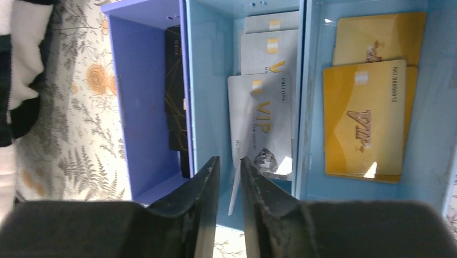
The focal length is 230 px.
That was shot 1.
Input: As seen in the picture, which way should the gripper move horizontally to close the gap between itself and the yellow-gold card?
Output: Right.
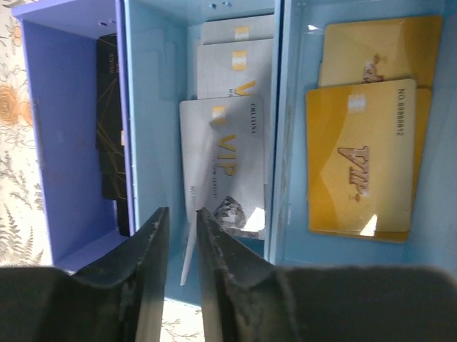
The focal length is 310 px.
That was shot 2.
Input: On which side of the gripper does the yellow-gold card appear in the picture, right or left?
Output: Right.
